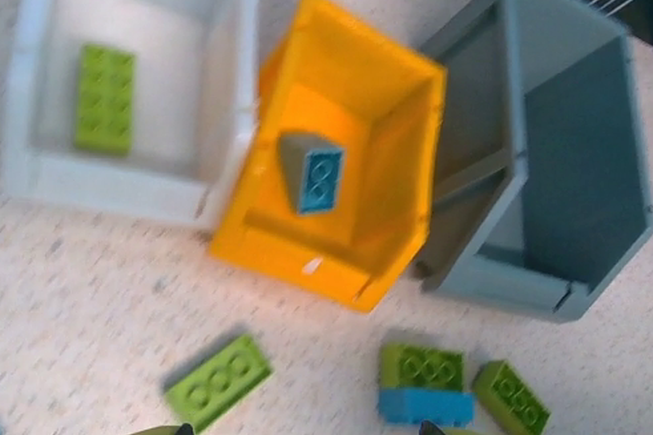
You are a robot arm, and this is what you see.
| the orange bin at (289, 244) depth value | 32.0 cm |
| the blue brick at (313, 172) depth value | 35.9 cm |
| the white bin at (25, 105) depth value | 24.9 cm |
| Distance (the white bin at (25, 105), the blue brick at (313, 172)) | 18.0 cm |
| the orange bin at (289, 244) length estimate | 18.0 cm |
